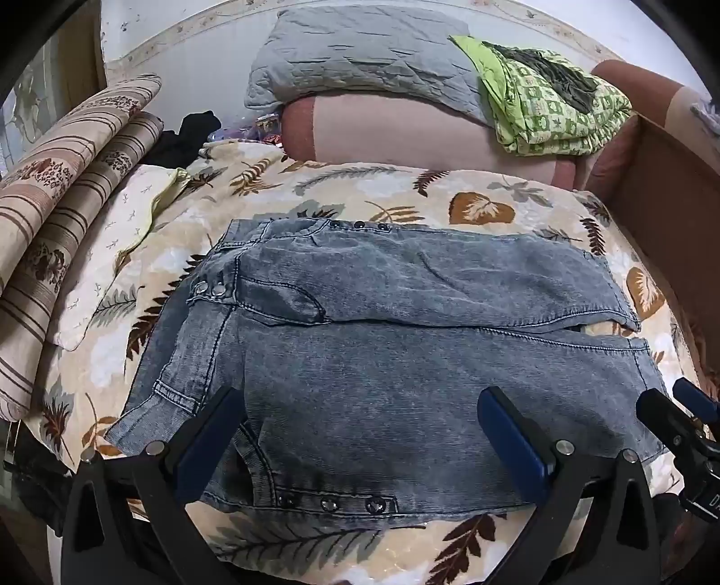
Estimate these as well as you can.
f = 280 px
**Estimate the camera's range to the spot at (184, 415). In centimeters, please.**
Roughly 18.1 cm from the viewpoint.

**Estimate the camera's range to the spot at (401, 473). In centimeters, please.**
Roughly 17.4 cm from the viewpoint.

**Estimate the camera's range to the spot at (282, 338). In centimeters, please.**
Roughly 24.4 cm from the viewpoint.

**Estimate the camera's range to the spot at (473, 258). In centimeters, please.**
Roughly 32.5 cm from the viewpoint.

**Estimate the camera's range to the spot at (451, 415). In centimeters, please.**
Roughly 20.5 cm from the viewpoint.

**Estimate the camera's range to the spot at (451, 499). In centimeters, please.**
Roughly 16.0 cm from the viewpoint.

